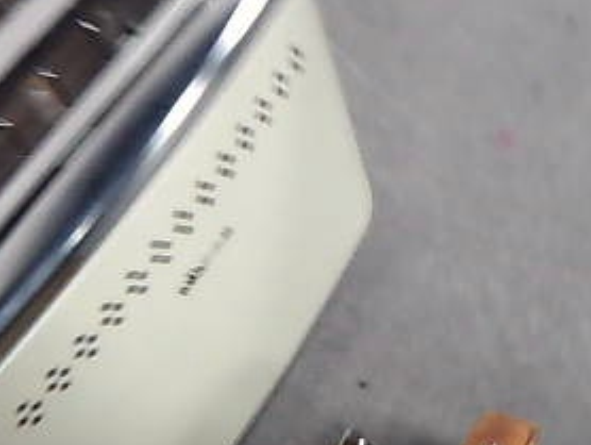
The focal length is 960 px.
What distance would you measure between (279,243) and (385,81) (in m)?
0.190

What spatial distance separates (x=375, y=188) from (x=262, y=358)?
137 mm

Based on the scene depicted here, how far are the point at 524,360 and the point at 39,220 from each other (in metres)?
0.231

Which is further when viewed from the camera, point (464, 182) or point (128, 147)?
point (464, 182)

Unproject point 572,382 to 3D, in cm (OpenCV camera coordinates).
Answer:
(12.6, 7.2, 42.5)

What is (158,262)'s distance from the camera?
1.113 ft

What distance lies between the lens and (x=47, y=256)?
12.06 inches

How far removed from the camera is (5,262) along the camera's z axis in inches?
12.05

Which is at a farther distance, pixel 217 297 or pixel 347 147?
pixel 347 147

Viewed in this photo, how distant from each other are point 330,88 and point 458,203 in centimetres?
12.2

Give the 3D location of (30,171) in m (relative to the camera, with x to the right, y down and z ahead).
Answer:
(-0.084, -0.016, 0.326)

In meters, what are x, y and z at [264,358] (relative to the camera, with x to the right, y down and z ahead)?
(-0.014, 0.060, 0.425)

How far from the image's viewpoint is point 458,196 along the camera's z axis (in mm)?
503

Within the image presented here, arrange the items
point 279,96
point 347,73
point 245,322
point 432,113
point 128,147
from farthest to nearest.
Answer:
point 347,73
point 432,113
point 245,322
point 279,96
point 128,147

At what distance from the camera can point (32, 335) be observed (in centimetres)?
30.4

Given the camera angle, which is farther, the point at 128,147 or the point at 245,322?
the point at 245,322

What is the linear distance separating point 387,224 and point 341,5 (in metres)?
0.170

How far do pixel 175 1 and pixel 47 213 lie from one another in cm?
9.6

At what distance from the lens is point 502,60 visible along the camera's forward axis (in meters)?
0.550

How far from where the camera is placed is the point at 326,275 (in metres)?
0.454

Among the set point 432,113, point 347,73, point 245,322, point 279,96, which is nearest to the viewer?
point 279,96

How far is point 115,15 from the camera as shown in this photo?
375mm

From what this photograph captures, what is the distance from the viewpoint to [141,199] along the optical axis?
32.3 cm
